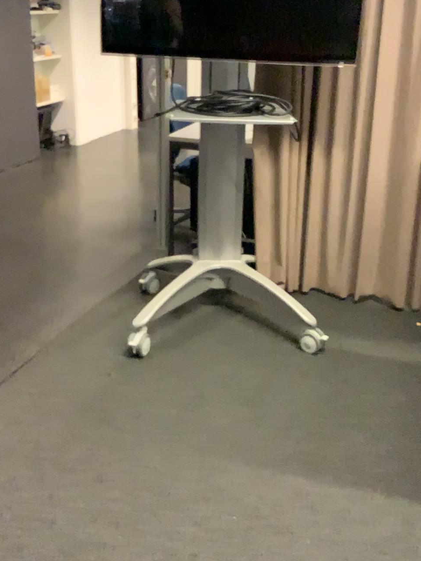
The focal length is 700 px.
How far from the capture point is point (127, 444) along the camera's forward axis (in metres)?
2.48

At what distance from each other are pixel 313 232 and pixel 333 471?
1.47 m

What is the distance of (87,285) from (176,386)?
1.12 meters

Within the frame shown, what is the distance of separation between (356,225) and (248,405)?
1212 mm

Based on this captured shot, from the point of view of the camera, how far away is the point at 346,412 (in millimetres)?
2688

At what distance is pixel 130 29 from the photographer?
2.86 meters

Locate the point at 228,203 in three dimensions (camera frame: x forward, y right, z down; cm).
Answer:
(332, 9, -37)

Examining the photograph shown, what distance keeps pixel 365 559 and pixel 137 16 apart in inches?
86.2

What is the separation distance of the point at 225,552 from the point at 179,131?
6.21 ft

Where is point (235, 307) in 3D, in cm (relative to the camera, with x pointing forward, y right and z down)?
(347, 12, 13)

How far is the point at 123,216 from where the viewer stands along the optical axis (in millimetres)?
4883

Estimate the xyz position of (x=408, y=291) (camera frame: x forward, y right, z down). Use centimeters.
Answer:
(348, 99, 5)

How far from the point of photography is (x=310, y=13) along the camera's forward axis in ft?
9.38

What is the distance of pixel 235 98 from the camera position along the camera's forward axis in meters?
2.96

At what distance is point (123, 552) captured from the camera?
6.66ft

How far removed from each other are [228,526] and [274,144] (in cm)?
190

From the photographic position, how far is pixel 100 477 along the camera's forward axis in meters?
2.32

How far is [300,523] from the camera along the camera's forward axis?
2.14m

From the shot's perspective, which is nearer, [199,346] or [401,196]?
[199,346]
